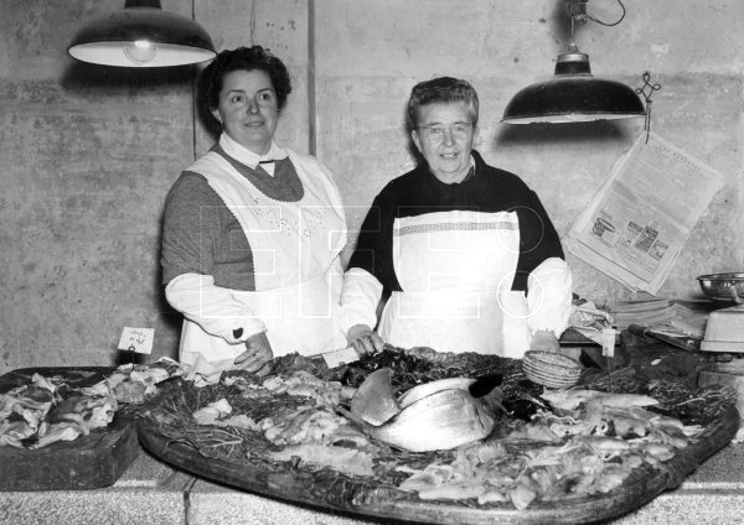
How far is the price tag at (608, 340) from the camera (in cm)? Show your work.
Endpoints: (610, 327), (606, 357)
Real size ≈ 14.4 cm
Size in pixels = √((610 - 606)² + (357 - 327)²) = 30 px
Focal length ≈ 760 px
Depth = focal length × real size / size in pixels = 760 × 14.4 / 30 = 364.8 cm
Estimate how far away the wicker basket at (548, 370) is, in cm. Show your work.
Endpoints: (521, 366), (582, 371)
Real size ≈ 19.8 cm
Size in pixels = √((582 - 521)² + (371 - 366)²) = 61 px
Depth = focal length × real size / size in pixels = 760 × 19.8 / 61 = 246.7 cm
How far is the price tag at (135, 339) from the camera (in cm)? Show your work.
Endpoints: (119, 337), (153, 342)
Real size ≈ 11.9 cm
Size in pixels = √((153 - 119)² + (342 - 337)²) = 34 px
Depth = focal length × real size / size in pixels = 760 × 11.9 / 34 = 266.0 cm
